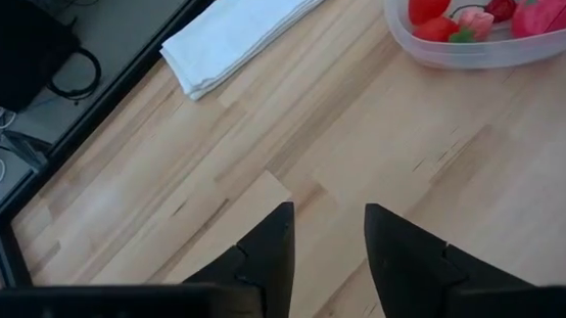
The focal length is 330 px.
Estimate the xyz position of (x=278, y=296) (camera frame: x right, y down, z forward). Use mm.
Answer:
(-1, 31, 74)

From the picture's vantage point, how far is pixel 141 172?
1.350 feet

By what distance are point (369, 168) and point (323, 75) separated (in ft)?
0.390

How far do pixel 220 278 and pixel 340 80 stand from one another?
31.6 cm

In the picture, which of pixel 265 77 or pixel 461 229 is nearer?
pixel 461 229

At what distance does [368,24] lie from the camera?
35.9 cm

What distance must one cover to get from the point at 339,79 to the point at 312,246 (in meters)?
0.176

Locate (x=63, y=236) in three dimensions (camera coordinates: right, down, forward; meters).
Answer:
(-0.274, 0.097, 0.423)

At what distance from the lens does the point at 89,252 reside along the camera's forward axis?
399 mm

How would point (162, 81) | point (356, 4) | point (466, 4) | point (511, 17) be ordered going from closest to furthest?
point (511, 17) → point (466, 4) → point (356, 4) → point (162, 81)

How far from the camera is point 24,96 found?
2.001 meters

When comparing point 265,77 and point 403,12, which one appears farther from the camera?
point 265,77

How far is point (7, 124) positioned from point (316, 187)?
2.450 meters

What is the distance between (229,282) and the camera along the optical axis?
5.9 centimetres

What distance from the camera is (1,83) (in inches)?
74.43

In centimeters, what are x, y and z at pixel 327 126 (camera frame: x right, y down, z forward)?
(4.6, -3.3, 33.7)

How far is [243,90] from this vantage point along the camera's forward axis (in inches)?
15.53

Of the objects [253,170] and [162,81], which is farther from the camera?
[162,81]

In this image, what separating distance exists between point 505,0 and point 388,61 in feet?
0.364

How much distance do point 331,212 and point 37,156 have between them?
16.04 inches

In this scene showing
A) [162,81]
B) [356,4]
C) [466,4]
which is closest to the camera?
[466,4]

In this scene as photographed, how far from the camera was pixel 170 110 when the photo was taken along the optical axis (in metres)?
0.429

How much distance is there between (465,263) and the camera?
6.4cm
